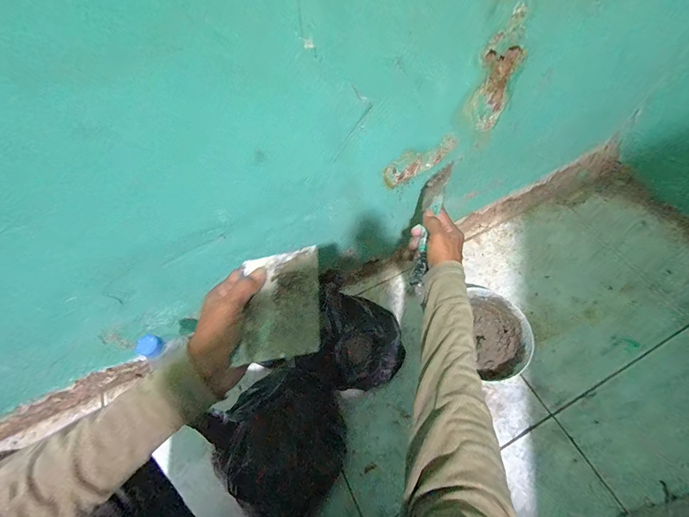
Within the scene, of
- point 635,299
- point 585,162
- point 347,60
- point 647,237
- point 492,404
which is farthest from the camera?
point 585,162

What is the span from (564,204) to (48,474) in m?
1.085

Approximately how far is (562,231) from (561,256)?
0.280 ft

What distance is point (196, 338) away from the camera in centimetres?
29.6

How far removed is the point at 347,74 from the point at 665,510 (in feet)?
2.695

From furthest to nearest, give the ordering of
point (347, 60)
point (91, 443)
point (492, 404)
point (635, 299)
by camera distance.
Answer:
point (635, 299)
point (492, 404)
point (347, 60)
point (91, 443)

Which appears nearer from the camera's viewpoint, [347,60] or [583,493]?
[347,60]

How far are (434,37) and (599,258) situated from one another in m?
0.705

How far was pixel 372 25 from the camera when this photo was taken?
0.351 meters

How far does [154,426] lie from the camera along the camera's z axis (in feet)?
0.913

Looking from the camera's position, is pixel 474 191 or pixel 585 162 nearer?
pixel 474 191

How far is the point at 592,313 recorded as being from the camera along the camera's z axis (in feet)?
2.322

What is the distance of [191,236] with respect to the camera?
47.9 cm

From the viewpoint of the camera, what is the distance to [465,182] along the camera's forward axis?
689 mm

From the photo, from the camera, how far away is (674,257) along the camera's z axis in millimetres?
775

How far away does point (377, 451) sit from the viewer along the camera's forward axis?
605mm

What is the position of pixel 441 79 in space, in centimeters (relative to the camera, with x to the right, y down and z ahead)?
(13.5, -25.0, 44.6)

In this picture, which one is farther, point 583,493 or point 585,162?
point 585,162

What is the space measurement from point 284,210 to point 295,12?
26.0 cm

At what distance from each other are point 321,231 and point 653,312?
2.474 feet

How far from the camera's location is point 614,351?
670 millimetres

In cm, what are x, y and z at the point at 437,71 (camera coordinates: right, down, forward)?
(12.7, -25.4, 43.4)

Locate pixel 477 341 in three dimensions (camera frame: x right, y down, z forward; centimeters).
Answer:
(28.2, 17.5, 67.7)
